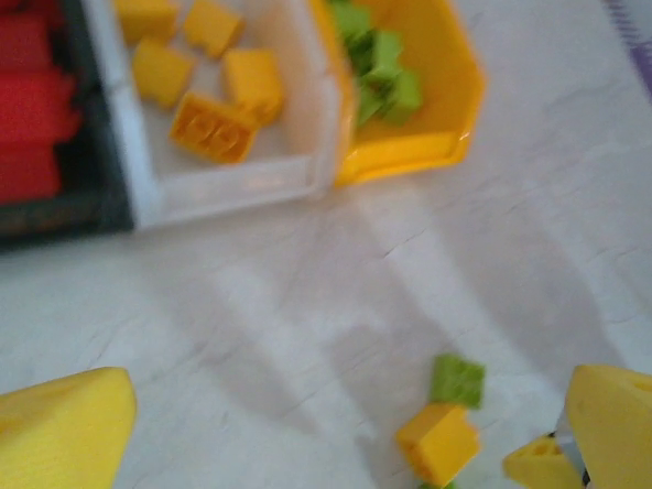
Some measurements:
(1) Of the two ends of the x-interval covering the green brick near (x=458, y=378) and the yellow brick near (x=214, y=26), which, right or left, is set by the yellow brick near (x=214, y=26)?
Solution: left
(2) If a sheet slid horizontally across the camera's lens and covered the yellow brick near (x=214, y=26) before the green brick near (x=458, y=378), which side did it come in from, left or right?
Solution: left
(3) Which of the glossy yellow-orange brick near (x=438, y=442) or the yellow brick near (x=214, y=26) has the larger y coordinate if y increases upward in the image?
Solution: the yellow brick
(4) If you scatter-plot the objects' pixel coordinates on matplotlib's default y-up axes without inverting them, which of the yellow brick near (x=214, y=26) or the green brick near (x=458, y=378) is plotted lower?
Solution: the yellow brick
